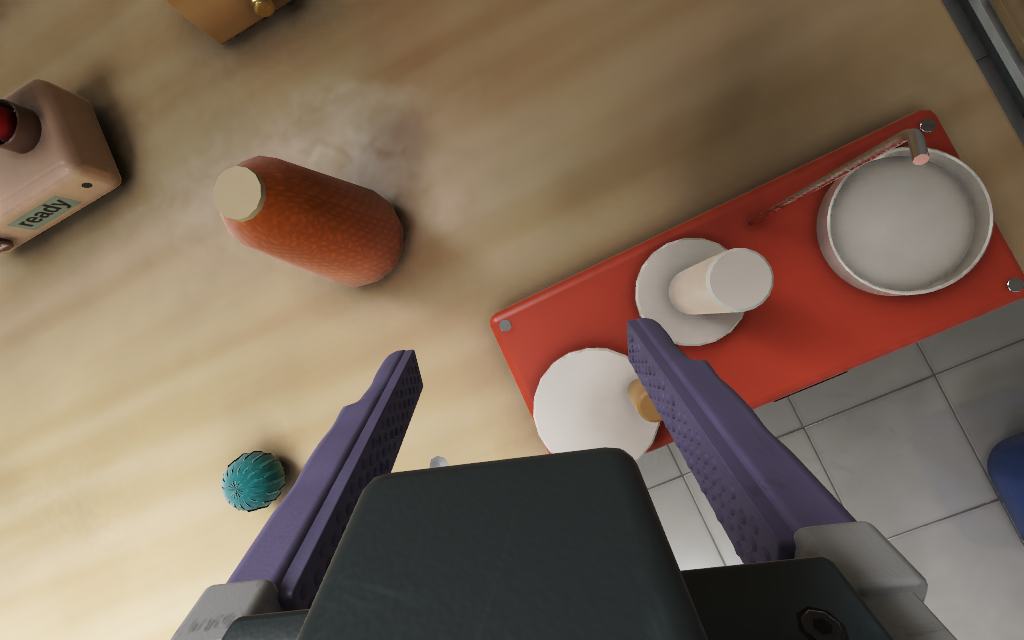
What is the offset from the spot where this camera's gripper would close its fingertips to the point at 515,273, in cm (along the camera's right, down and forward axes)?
(-0.1, -5.0, 17.2)

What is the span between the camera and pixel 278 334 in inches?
14.56

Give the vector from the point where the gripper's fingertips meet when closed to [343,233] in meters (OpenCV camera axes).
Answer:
(-0.111, -0.068, 0.107)

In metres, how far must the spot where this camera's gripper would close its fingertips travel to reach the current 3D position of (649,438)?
0.157

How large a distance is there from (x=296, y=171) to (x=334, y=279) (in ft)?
0.312

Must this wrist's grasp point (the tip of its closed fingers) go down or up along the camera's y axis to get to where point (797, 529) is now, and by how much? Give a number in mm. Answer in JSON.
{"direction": "down", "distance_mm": 21}

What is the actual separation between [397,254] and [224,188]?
0.129 metres

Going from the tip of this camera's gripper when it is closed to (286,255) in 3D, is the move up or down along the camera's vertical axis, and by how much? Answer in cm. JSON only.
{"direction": "up", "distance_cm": 5.2}

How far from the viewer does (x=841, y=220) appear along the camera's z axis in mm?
277

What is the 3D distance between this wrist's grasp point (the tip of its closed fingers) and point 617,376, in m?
0.137

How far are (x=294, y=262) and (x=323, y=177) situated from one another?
0.184ft

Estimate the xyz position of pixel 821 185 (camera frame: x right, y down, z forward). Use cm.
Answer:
(14.5, -6.3, 20.3)

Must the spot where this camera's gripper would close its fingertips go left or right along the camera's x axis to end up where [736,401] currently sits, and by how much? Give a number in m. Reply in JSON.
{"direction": "right", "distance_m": 0.051}

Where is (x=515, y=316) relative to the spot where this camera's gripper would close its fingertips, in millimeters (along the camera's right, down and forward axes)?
(-1, -16, 142)

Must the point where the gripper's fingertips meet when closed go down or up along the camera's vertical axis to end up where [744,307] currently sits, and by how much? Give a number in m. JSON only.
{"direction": "up", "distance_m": 0.019}

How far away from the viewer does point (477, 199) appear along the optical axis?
345mm

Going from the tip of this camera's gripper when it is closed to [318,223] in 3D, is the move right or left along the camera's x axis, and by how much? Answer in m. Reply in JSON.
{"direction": "left", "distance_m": 0.117}

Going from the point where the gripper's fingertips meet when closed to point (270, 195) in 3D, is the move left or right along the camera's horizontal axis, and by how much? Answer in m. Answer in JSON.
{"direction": "left", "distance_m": 0.131}

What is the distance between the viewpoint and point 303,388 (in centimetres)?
36.6

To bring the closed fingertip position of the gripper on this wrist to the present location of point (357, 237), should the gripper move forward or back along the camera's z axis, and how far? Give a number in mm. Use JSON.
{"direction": "forward", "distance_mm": 121}
